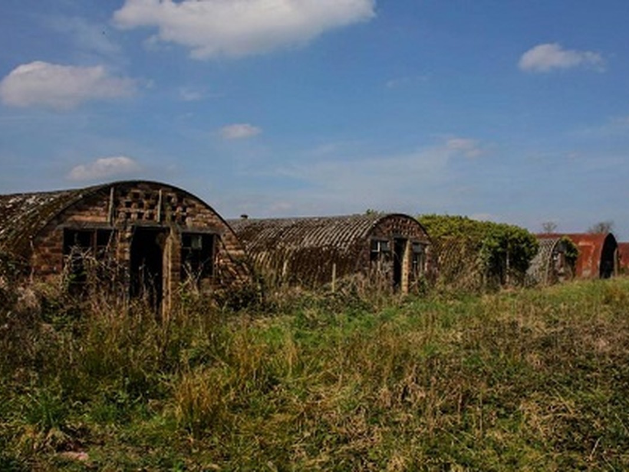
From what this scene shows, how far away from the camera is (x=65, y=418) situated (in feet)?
20.1

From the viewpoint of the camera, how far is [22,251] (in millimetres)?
11231

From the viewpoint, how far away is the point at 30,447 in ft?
18.1

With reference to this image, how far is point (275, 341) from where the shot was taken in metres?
9.57

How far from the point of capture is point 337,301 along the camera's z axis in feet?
52.6

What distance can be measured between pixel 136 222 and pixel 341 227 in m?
8.99

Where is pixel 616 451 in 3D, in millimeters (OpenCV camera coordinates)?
(2757, 1969, 5632)

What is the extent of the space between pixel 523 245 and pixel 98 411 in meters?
23.8

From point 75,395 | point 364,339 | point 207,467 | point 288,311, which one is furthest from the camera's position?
point 288,311

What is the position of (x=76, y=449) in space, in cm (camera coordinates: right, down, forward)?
(-213, 191, 572)

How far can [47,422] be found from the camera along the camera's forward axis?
5912 mm

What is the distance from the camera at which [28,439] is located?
18.4 ft

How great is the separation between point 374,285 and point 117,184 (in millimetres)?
8566

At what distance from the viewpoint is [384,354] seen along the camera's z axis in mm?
8174

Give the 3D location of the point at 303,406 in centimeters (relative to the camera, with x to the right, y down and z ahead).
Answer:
(-11, 175, 644)

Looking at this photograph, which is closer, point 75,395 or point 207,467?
point 207,467

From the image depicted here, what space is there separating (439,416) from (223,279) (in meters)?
9.19

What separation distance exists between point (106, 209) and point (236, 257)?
138 inches

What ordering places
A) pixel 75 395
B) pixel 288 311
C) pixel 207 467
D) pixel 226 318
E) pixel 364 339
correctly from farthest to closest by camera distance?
pixel 288 311
pixel 226 318
pixel 364 339
pixel 75 395
pixel 207 467

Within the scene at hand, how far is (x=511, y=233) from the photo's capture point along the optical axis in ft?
86.9

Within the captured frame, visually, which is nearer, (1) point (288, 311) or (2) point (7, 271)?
(2) point (7, 271)

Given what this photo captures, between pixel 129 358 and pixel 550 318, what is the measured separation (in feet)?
27.7

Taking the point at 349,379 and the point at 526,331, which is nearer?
the point at 349,379
